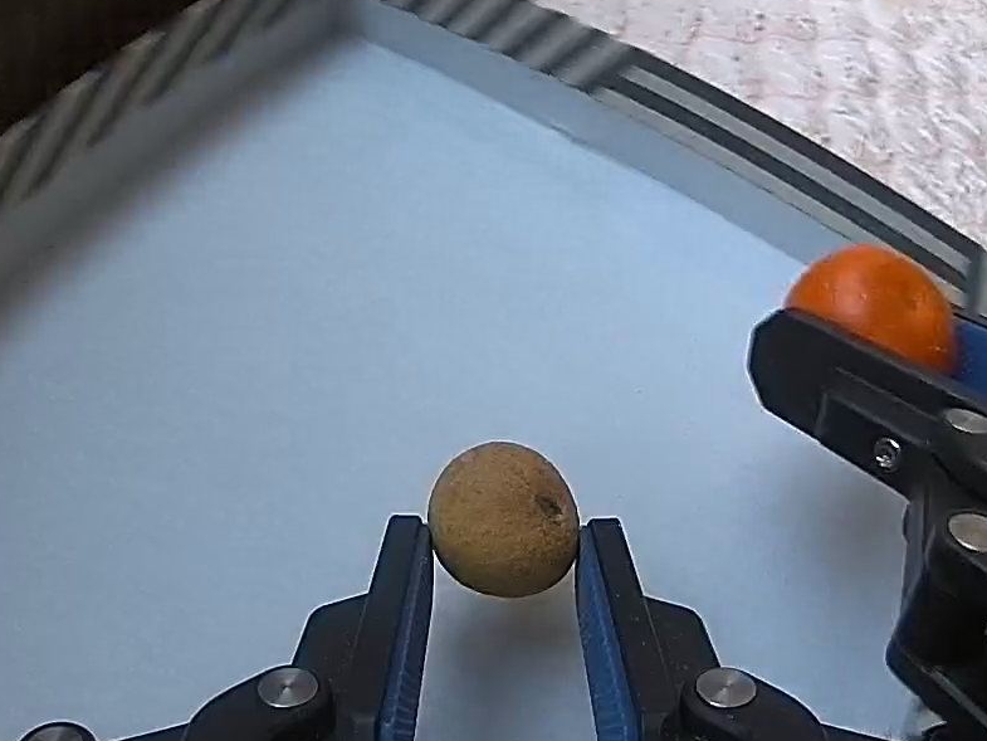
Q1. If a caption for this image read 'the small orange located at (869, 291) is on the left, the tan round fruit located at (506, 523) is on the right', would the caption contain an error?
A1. yes

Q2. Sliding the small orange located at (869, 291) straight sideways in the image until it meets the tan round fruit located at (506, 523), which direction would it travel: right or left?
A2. left

